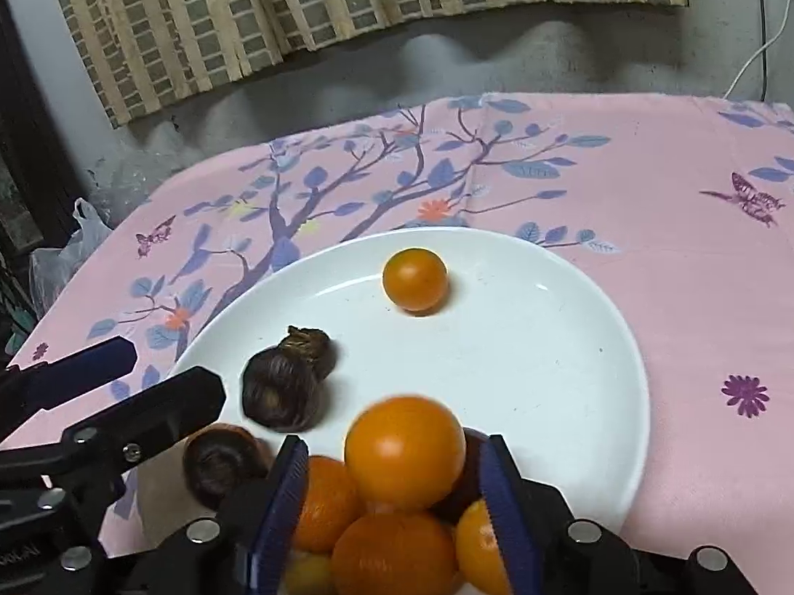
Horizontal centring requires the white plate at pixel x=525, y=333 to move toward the left.
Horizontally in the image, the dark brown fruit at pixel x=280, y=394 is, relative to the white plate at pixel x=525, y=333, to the left.
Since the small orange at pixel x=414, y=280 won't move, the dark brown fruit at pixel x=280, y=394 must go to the right in the image to meet it.
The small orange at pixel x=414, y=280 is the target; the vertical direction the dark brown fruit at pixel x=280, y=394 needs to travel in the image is up.
